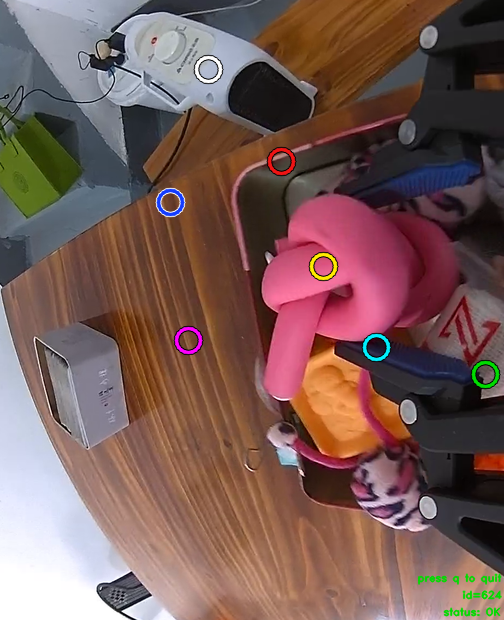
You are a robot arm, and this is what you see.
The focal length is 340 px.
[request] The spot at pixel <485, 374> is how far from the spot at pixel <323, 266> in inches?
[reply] Around 2.3 inches, point to point.
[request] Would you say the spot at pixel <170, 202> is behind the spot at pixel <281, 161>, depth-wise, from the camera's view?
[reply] Yes.
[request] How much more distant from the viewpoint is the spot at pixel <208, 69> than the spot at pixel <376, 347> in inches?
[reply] Just about 7.2 inches.
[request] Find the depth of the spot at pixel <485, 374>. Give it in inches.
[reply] 3.1 inches or so.
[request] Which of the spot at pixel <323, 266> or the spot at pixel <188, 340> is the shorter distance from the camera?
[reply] It looks like the spot at pixel <323, 266> is nearer.
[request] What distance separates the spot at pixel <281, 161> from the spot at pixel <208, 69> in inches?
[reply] I get 9.8 inches.
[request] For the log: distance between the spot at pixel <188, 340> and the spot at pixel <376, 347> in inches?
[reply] Around 7.2 inches, point to point.
